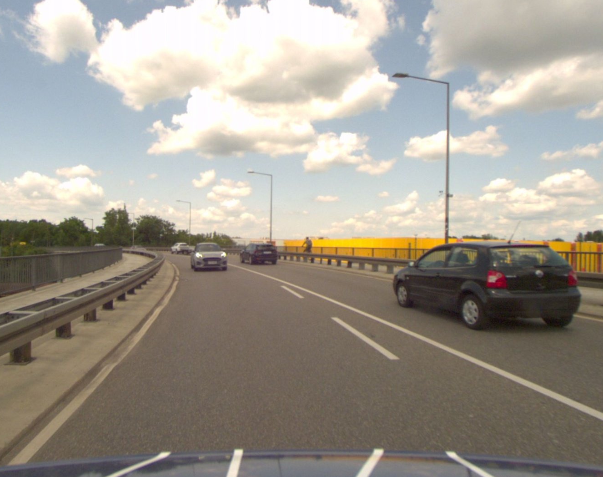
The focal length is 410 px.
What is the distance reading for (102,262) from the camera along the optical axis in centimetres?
1894

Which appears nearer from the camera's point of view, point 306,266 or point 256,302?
point 256,302

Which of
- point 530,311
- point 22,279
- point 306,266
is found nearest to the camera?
point 530,311

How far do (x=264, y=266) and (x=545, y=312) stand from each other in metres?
21.1

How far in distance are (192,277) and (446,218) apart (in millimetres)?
11825

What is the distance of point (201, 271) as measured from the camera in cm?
2231

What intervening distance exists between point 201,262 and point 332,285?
8911 mm

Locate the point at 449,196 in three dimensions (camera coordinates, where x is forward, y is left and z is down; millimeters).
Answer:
(19415, -6297, -1799)

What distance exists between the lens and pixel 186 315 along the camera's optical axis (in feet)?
31.0

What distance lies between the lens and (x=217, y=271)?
22.7m

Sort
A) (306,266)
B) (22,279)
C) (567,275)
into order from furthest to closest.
(306,266) → (22,279) → (567,275)

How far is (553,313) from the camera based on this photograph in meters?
5.90

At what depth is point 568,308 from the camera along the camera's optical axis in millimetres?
5903

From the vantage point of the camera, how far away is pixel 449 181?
19.5 m

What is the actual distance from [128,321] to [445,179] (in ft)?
51.1

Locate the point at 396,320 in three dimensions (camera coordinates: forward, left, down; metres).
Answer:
(8.91, -1.87, 1.69)

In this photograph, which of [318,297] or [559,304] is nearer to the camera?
[559,304]

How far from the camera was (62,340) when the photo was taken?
5657 mm

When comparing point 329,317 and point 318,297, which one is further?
point 318,297

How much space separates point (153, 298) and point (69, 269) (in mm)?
4346

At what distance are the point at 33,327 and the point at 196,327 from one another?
3974 mm

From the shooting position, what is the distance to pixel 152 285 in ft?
47.0

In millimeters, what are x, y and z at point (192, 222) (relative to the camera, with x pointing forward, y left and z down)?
(69482, 19252, -2654)
